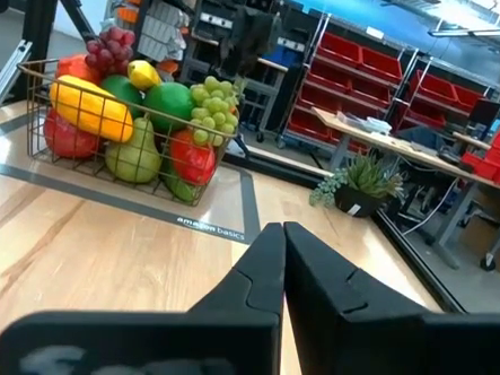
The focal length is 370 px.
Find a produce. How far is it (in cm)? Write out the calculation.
Position in the image: (102, 120)
Opposite edges: (51, 87), (132, 131)
Apparent span = sqrt((132 - 51)**2 + (131 - 87)**2) = 92 px
Physical span ~ 11.1 cm
Distance = focal length * physical span / apparent span = 370 * 11.1 / 92 = 44.6 cm
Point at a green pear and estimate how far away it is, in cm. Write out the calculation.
Position in the image: (132, 156)
Opposite edges: (127, 142), (156, 175)
Apparent span = sqrt((156 - 127)**2 + (175 - 142)**2) = 44 px
Physical span ~ 6.2 cm
Distance = focal length * physical span / apparent span = 370 * 6.2 / 44 = 52.1 cm
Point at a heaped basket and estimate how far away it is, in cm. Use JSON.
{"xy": [94, 142], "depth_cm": 49.7}
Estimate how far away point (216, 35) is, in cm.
55.9
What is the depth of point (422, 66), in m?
4.56
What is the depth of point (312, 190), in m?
0.78
